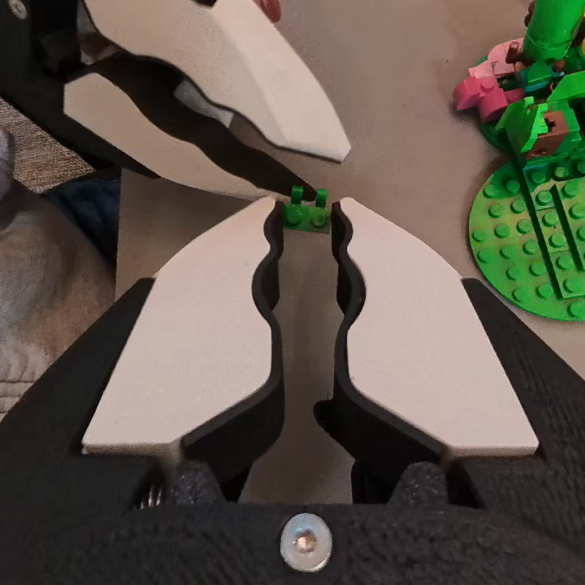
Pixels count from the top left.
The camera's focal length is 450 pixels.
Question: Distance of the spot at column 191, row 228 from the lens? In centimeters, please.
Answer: 19.5 centimeters

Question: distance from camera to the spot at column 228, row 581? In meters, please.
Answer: 0.052 meters

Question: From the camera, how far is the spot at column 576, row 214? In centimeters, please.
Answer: 14.7 centimeters

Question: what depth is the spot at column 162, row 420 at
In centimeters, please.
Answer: 7.1 centimeters

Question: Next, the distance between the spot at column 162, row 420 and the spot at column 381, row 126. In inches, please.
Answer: 6.0 inches

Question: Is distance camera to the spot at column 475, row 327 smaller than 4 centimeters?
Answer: No

